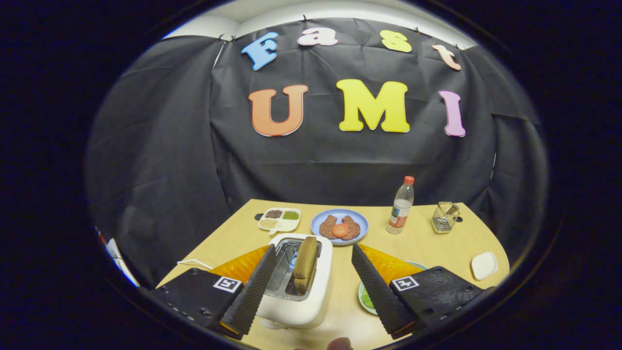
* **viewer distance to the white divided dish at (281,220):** 59 centimetres
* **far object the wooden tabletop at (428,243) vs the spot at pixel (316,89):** the spot at pixel (316,89)
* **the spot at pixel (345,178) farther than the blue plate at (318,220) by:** 20 centimetres
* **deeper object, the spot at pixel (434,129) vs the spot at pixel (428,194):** the spot at pixel (428,194)
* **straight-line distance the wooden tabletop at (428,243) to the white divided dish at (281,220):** 57 centimetres
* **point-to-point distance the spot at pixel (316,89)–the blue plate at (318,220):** 70 centimetres
